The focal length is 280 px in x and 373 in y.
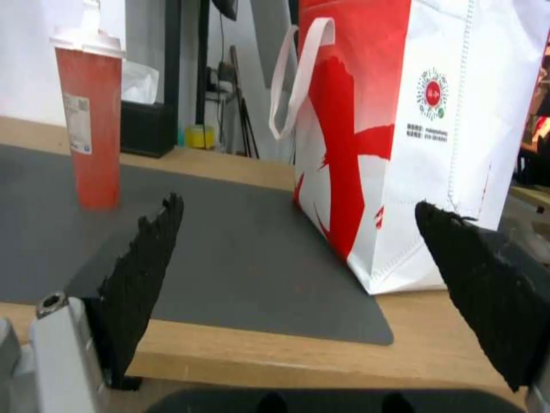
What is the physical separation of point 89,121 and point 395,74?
39.3 centimetres

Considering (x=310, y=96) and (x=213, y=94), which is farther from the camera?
(x=213, y=94)

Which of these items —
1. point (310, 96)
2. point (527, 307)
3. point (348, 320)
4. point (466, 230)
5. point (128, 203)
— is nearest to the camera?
point (527, 307)

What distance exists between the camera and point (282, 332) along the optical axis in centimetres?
27.6

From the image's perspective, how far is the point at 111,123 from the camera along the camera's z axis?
0.400 meters

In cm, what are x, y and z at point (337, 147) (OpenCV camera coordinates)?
(7.8, -5.5, 35.1)

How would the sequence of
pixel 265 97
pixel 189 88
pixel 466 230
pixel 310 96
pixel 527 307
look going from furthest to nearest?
pixel 265 97 → pixel 189 88 → pixel 310 96 → pixel 466 230 → pixel 527 307

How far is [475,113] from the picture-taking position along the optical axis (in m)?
0.314

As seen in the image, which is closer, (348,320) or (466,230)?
(466,230)

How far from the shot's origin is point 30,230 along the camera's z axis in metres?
0.363

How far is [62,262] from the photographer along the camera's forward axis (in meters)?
0.321

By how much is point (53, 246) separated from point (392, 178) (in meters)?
0.414

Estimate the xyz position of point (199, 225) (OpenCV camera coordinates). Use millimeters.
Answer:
(-123, 24, 442)

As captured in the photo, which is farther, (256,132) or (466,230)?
(256,132)

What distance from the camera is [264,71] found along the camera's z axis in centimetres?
205.3

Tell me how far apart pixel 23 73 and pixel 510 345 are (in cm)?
110.7

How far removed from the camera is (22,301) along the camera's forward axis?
0.264m

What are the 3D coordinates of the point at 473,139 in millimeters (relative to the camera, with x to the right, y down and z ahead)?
(228, -57, 318)

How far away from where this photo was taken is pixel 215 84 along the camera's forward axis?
2.145 meters

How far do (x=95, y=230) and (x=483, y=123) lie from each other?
507mm

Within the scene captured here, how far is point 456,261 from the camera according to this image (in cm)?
9.7

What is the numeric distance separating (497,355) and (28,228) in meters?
0.487

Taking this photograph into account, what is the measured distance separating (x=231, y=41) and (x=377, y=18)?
2610mm
